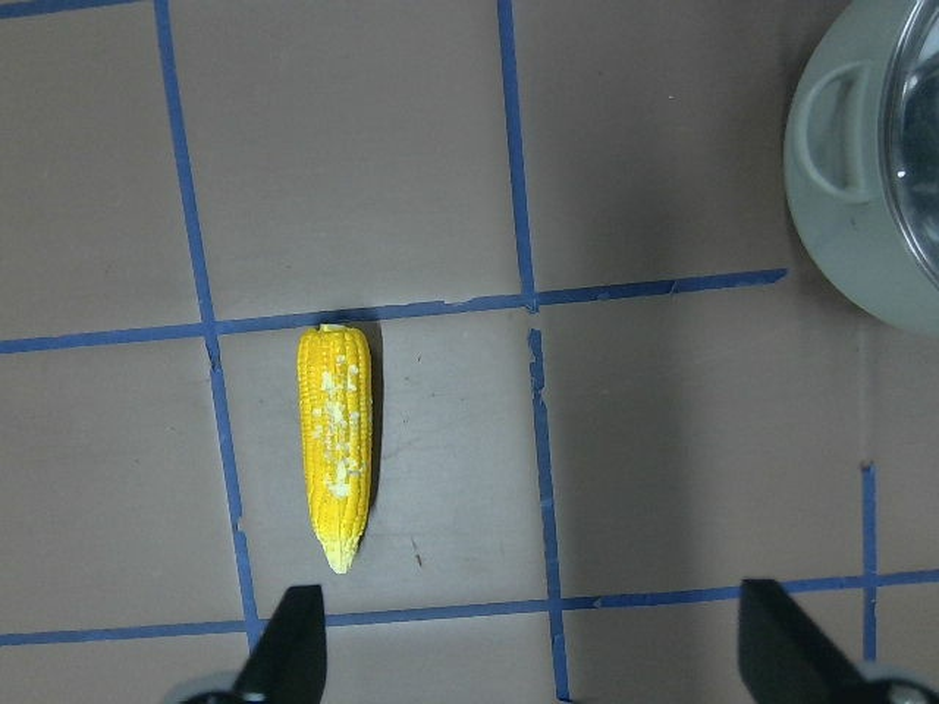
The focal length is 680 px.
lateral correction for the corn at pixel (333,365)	left
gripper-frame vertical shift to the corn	up 0.6 in
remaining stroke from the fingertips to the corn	11.8 in
